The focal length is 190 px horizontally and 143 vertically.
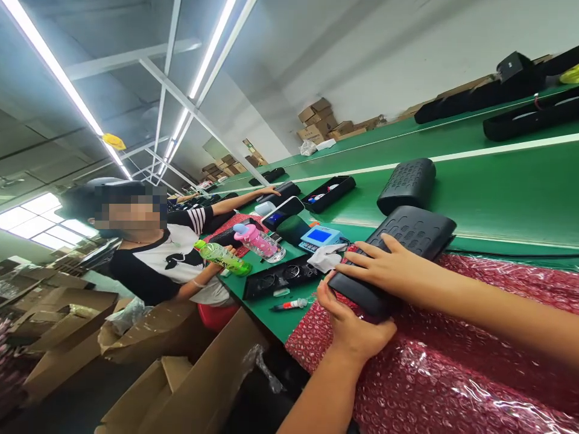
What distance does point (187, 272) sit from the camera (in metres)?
0.749

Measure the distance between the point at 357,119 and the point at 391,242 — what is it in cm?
475.8

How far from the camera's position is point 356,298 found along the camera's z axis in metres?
0.263

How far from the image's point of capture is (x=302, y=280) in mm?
466

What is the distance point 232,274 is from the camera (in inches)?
26.26

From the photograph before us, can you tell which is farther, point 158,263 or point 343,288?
point 158,263

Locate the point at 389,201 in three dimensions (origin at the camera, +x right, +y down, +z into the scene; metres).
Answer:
(0.247, -0.051, 0.473)

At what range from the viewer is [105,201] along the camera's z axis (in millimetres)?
586

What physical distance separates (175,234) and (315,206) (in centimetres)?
61.7

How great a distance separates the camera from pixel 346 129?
353.7 centimetres

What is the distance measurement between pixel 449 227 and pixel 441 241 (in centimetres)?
3.3

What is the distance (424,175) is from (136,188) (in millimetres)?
905

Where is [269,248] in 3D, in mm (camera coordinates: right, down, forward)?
(-58, 125, 560)

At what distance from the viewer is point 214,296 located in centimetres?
85.4

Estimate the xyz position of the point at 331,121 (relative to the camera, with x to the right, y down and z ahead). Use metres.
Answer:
(0.784, -2.375, 3.611)

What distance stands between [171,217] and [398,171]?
1.006 meters

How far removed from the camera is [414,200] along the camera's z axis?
0.445 meters

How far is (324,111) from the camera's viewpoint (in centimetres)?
338.4

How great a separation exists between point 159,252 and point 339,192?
29.22 inches
